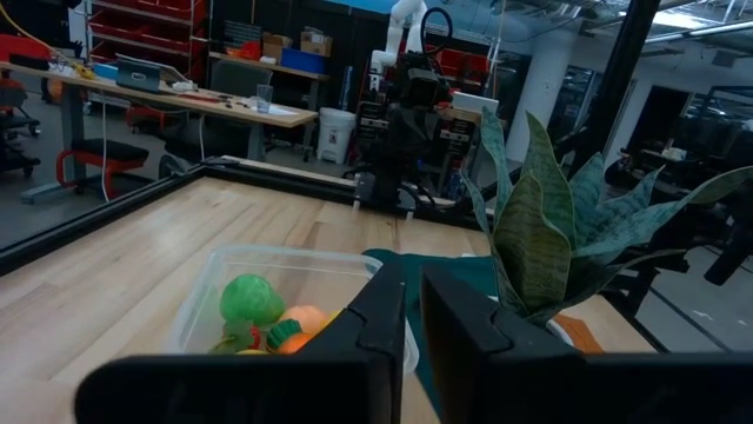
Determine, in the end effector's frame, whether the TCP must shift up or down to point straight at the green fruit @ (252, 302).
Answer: down
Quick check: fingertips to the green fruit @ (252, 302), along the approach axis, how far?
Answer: 19.5 centimeters
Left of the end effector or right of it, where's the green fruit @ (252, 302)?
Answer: left
